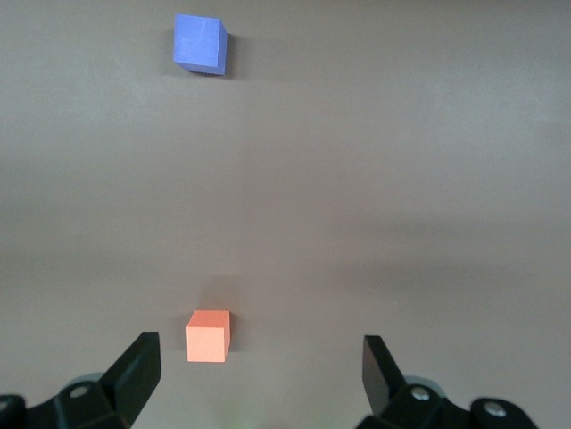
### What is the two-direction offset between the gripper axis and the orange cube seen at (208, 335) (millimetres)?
113 millimetres to the left and 177 millimetres down

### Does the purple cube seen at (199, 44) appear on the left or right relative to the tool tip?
Left

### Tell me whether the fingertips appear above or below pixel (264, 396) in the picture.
Above

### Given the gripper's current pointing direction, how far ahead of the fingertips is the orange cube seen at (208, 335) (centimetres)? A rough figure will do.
37 centimetres

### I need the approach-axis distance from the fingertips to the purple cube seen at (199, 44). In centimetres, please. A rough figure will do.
33 centimetres

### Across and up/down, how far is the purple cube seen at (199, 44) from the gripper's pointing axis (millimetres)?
105 millimetres to the left and 254 millimetres up

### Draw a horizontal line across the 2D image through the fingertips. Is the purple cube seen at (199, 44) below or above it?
Above

